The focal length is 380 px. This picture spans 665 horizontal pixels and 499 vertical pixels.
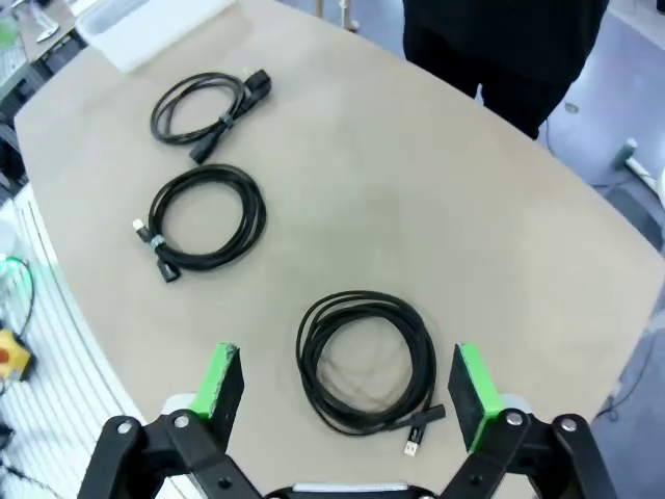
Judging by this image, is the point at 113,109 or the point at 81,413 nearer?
the point at 81,413

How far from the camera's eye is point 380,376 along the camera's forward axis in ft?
1.19

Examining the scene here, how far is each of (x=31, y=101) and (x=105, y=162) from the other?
0.45 m

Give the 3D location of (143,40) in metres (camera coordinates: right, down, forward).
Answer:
(-0.356, -0.405, 0.556)

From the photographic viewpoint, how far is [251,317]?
399 mm

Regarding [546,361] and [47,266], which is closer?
[546,361]

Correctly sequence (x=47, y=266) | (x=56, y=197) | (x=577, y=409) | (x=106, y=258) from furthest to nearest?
1. (x=47, y=266)
2. (x=56, y=197)
3. (x=106, y=258)
4. (x=577, y=409)

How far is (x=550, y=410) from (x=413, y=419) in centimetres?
15.3

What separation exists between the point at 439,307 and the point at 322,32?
492 millimetres

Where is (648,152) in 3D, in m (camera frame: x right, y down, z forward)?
(1.616, -0.544, 1.404)

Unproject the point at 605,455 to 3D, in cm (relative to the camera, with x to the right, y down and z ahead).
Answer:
(97.7, 71.6, 97.6)

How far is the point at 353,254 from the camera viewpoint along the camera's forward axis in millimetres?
415

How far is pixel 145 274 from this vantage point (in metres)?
0.43

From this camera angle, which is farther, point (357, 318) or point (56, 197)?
point (56, 197)

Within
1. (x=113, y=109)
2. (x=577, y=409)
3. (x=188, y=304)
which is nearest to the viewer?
(x=577, y=409)

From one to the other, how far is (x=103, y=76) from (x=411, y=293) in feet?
2.41

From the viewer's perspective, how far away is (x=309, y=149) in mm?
474

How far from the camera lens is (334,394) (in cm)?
36.2

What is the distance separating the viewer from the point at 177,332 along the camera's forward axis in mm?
402

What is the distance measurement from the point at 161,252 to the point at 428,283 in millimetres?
309

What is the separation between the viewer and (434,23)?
0.57 m

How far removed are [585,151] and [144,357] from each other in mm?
1844

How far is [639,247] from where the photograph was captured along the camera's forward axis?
1.241ft
